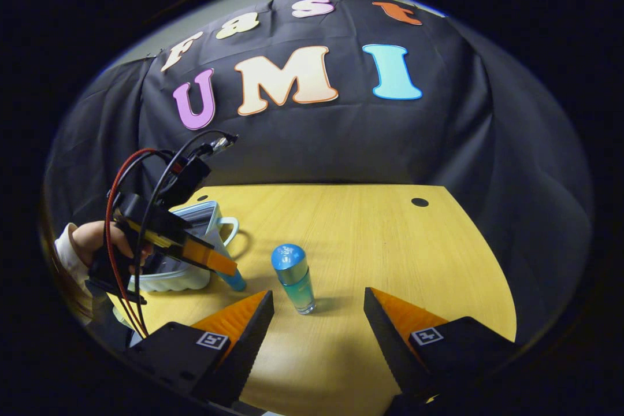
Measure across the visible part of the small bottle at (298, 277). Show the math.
Real size ≈ 3.4 cm
Endpoints: (280, 282), (310, 275)
Size in the image = √((310 − 280)² + (282 − 275)²) = 31 px
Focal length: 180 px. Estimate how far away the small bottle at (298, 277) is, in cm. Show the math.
Depth = focal length × real size ÷ size in the image = 180 × 3.4 ÷ 31 = 19.7 cm
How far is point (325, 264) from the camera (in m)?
0.346
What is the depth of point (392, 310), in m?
0.105
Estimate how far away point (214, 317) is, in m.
0.092
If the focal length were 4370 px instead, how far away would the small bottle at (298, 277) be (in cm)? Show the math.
Depth = focal length × real size ÷ size in the image = 4370 × 3.4 ÷ 31 = 479.3 cm
